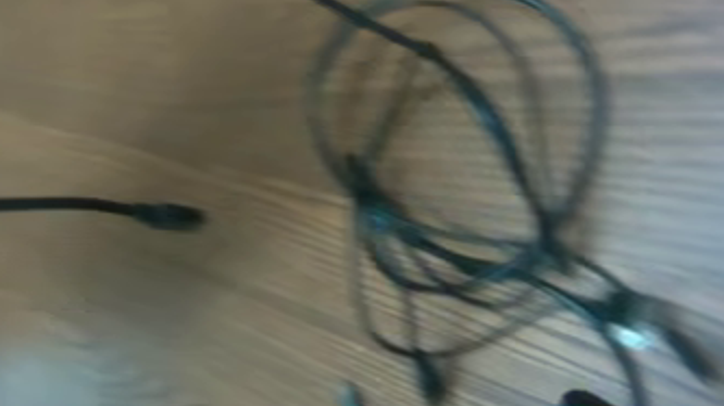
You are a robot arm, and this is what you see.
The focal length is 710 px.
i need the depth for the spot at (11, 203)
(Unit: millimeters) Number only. 645
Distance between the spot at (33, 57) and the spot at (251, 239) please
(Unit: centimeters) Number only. 34.4
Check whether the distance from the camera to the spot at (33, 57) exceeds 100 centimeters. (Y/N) N
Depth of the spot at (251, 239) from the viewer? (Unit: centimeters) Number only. 47.9
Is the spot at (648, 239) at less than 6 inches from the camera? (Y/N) N
